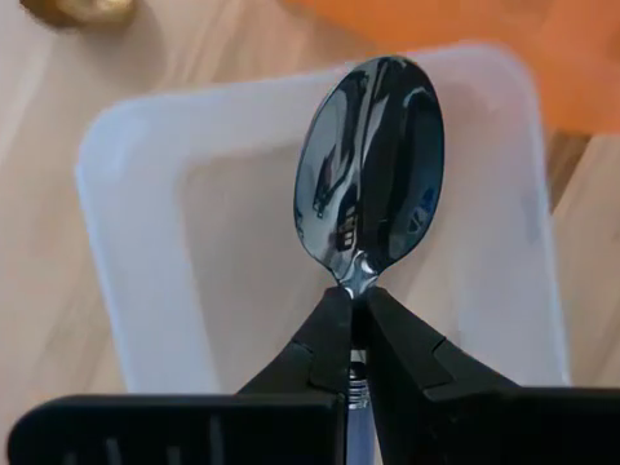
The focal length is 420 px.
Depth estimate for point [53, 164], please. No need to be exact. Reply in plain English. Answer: Around 0.17 meters.
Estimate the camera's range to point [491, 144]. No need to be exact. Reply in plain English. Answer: Roughly 0.18 meters.
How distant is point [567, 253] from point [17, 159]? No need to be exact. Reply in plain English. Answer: Somewhere around 0.24 meters.
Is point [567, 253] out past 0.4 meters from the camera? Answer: no
